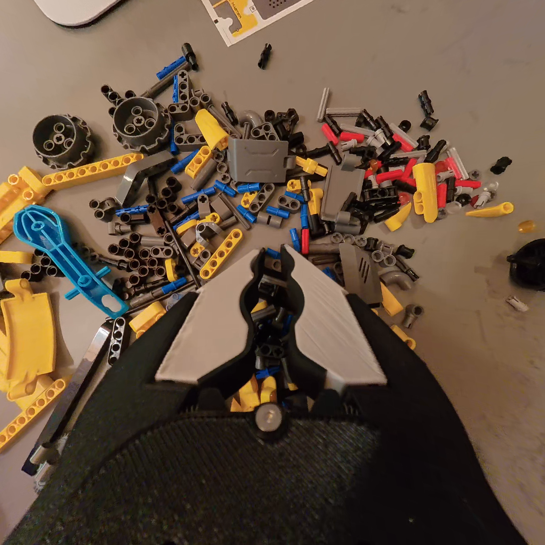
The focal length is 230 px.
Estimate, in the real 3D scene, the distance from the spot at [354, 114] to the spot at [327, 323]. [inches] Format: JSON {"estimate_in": 6.1}
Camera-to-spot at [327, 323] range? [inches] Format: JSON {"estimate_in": 3.2}
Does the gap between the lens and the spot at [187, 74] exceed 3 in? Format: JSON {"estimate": true}
